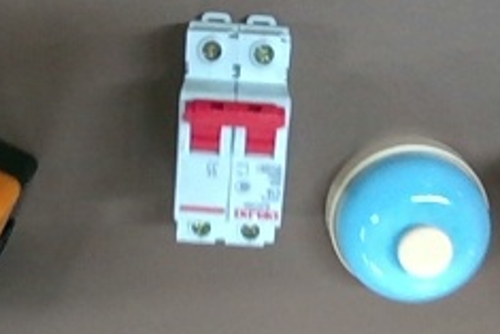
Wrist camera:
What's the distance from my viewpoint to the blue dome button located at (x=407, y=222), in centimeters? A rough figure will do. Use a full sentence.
From the viewpoint of this photo, the blue dome button located at (x=407, y=222) is 30 centimeters away.

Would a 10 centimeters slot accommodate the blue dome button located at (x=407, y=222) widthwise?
Yes.

